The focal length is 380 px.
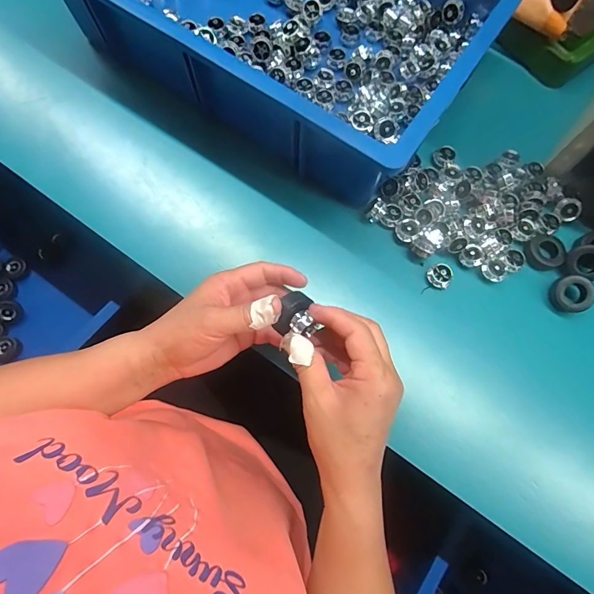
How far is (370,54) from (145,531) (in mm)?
515

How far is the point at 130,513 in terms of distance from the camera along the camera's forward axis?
217mm

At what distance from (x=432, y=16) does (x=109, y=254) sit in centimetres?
62.0

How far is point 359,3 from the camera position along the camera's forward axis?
492 mm

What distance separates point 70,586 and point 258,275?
0.231 m

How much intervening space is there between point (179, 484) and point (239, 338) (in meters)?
0.121

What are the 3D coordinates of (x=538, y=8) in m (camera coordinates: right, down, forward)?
(0.287, -0.343, 0.454)

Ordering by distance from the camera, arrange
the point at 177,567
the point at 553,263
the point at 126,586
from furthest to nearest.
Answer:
the point at 553,263, the point at 177,567, the point at 126,586

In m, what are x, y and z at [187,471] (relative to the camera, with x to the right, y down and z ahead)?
(-0.087, 0.137, 0.299)

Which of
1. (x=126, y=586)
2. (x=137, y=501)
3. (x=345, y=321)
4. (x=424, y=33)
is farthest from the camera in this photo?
(x=424, y=33)

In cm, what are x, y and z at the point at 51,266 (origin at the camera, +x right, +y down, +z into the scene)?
(-43.7, -5.4, 67.6)

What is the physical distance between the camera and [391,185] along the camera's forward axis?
416 mm

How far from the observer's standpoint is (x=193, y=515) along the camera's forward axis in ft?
0.816

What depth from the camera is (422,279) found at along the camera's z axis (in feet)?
1.339

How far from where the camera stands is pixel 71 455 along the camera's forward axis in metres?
0.228

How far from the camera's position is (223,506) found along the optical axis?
283 mm

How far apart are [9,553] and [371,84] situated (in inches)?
19.72

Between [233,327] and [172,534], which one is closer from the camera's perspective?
[172,534]

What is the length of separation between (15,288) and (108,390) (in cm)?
48.1

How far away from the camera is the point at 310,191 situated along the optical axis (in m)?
0.428

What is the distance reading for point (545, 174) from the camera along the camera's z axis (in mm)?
443

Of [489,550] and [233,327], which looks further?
[489,550]
